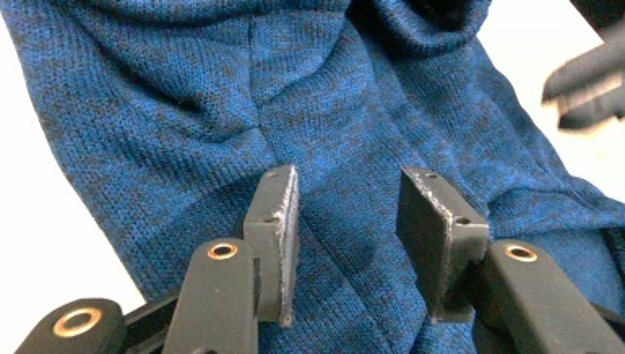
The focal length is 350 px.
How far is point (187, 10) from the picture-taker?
3.91 inches

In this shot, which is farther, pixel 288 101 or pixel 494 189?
pixel 494 189

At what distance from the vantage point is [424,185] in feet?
0.274

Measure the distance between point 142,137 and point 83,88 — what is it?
1.9cm

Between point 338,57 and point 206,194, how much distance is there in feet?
0.269

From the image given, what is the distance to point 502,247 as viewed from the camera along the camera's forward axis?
6.7 cm

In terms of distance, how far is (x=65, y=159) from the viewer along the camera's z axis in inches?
3.38

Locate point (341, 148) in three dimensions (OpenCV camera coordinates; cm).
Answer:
(1.0, -1.0, 12.6)

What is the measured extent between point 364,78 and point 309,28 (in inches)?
1.21

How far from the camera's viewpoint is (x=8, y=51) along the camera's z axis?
9.7cm

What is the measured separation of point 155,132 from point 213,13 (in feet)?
0.144

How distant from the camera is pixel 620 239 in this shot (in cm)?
20.4

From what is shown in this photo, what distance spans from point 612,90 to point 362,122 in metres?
0.099

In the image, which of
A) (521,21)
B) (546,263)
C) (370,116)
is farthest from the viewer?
(521,21)

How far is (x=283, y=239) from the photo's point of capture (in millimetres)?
73

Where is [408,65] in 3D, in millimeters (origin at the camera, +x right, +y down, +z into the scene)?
(48, -56, 176)

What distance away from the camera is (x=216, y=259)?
0.214ft

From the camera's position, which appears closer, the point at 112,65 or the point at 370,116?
the point at 112,65

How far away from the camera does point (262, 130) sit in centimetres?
10.9

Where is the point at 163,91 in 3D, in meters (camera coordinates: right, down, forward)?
(-0.041, -0.024, 0.097)

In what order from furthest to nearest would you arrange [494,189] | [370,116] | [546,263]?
[494,189]
[370,116]
[546,263]

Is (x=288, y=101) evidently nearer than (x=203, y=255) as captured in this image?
No

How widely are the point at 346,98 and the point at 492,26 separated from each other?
0.174 metres
